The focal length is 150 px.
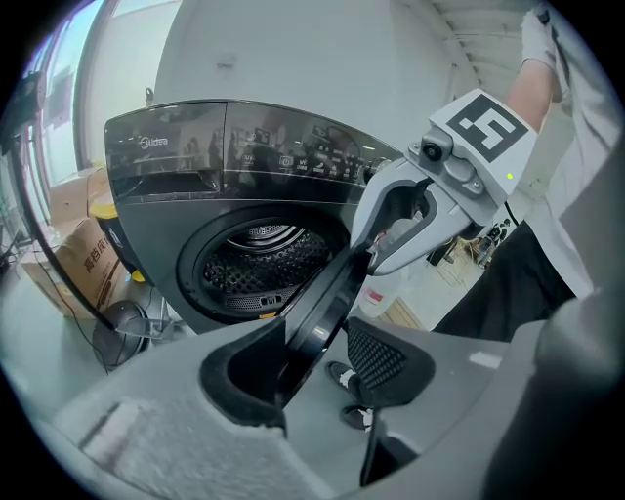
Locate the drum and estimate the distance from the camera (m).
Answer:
[256, 256], 0.410 m

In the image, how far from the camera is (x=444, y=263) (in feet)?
5.785

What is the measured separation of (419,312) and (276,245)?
160.9 centimetres

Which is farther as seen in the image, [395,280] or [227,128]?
[395,280]

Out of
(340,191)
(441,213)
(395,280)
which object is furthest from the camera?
(395,280)

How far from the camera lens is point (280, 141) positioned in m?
0.171

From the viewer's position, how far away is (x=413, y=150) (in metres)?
0.117

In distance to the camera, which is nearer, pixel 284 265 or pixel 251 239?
pixel 251 239

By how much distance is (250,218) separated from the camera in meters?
0.231

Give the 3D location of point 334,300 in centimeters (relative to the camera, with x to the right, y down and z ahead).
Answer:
(1.6, 4.2, 11.2)

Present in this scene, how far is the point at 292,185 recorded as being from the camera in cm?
21.7

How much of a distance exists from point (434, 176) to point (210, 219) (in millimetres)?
293

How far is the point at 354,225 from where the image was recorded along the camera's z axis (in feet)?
0.481

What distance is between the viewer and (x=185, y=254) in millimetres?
226

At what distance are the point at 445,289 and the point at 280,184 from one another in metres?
2.319

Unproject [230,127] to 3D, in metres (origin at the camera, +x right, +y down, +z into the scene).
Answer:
(-0.103, -0.149, 0.138)

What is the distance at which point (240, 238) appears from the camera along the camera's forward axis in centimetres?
36.7

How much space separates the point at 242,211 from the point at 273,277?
11.70 inches
